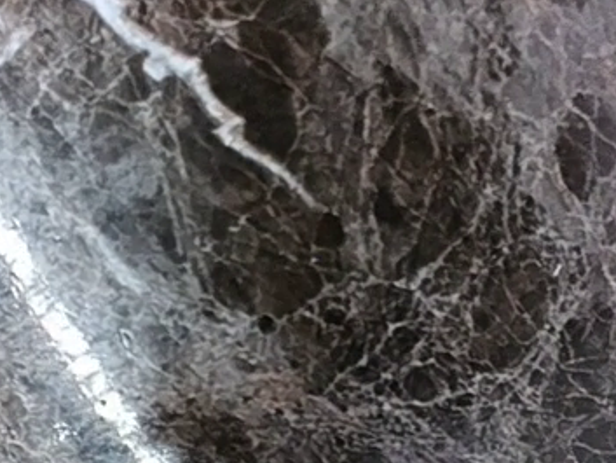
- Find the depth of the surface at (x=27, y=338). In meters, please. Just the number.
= 0.107
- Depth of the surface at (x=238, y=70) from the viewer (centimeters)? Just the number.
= 10.1
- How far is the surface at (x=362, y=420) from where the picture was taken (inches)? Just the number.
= 4.5
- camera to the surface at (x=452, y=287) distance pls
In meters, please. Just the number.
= 0.111
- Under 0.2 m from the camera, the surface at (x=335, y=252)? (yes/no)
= yes
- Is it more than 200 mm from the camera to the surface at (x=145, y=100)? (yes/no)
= no
